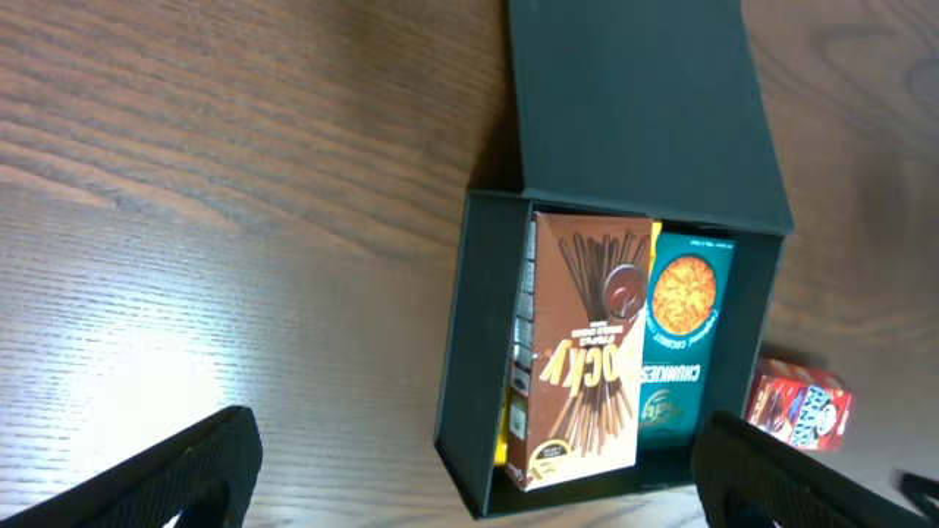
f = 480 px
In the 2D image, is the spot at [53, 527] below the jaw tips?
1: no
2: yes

2

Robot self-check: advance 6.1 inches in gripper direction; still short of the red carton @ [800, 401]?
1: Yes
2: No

1

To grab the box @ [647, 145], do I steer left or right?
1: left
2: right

2

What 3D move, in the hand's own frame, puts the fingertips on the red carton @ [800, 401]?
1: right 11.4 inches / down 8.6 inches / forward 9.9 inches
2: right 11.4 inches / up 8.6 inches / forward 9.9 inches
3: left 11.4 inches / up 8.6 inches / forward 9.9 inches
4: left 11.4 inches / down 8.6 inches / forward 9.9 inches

1

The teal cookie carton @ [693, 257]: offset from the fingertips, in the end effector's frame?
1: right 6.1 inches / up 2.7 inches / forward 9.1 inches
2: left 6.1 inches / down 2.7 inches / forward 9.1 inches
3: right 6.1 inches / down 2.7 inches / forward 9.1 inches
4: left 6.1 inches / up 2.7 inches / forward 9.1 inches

3

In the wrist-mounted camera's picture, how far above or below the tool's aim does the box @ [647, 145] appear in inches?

up 0.5 inches

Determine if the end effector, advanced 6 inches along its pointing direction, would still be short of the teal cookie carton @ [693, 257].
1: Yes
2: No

1

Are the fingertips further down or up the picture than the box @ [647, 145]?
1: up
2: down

2

